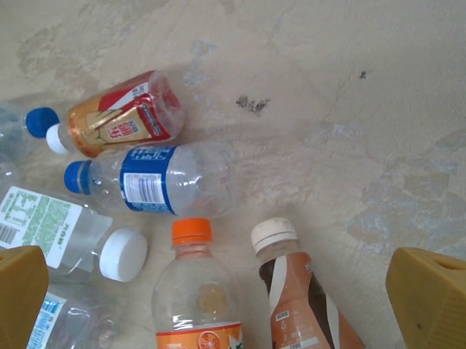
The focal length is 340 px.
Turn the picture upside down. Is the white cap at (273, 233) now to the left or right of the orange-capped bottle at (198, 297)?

left

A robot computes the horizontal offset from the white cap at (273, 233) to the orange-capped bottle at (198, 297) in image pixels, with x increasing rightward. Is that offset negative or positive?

negative

